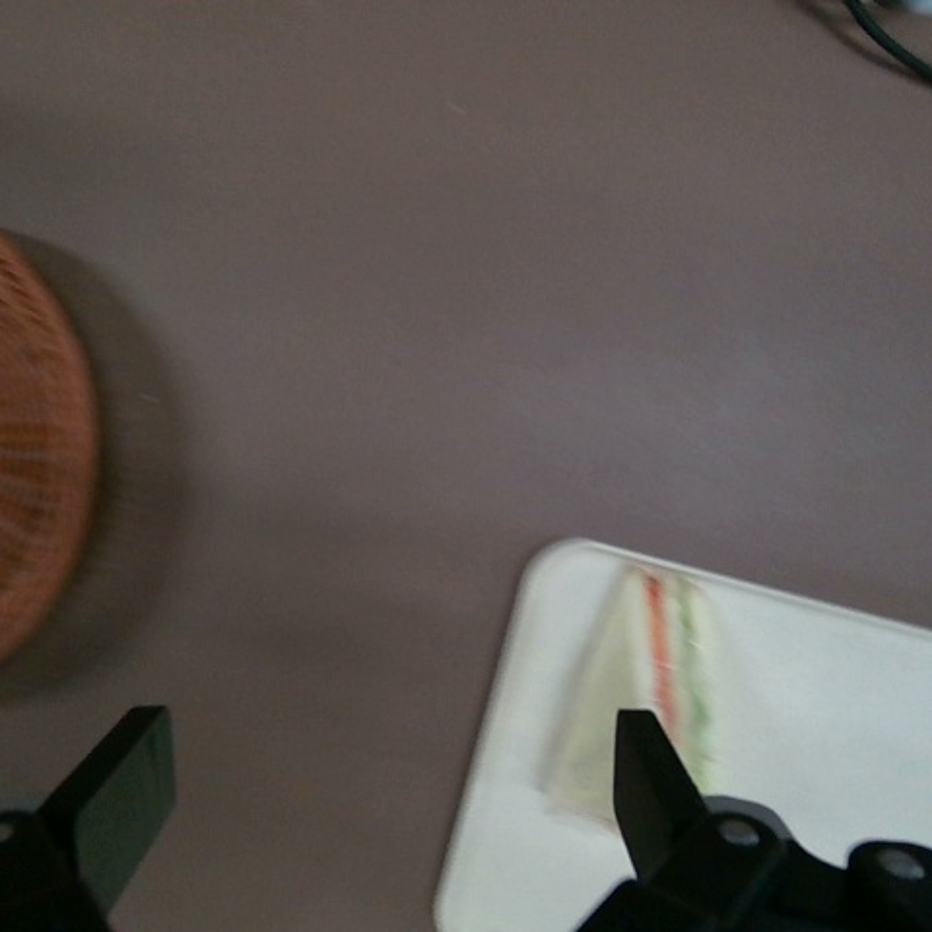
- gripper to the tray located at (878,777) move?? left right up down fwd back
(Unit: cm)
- right by 25.9 cm / down by 16.6 cm / forward by 24.6 cm
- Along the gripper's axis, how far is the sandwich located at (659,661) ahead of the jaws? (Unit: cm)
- roughly 26.2 cm
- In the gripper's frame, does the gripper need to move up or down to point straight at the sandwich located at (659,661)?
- down
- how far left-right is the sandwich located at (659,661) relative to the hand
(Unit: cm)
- right by 13.2 cm
